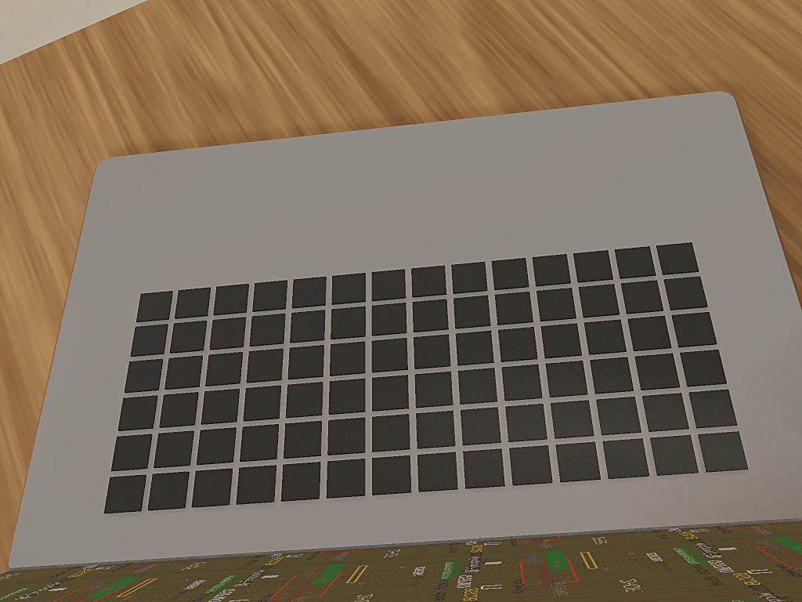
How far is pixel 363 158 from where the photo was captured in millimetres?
470

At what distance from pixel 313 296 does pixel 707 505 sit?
19.5cm

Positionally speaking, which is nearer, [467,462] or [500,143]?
[467,462]

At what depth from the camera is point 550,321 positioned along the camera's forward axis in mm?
401

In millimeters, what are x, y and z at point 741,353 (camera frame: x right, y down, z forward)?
(144, 22, 380)

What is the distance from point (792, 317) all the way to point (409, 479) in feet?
0.586

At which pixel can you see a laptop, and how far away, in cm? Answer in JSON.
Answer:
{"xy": [427, 371], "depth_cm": 39.6}

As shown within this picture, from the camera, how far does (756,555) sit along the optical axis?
0.902 feet

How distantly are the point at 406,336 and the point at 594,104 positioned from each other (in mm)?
166

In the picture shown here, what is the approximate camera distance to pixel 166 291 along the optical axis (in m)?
0.439

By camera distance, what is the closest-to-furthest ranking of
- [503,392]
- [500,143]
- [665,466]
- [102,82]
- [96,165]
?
1. [665,466]
2. [503,392]
3. [500,143]
4. [96,165]
5. [102,82]

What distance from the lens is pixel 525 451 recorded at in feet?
1.207

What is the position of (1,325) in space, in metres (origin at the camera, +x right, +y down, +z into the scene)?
(-0.203, 0.013, 0.457)

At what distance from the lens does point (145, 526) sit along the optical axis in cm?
37.3

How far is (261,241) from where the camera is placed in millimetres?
448

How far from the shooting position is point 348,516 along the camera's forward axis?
1.193 ft

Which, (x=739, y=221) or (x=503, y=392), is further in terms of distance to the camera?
(x=739, y=221)

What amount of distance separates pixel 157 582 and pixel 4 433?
0.155 metres
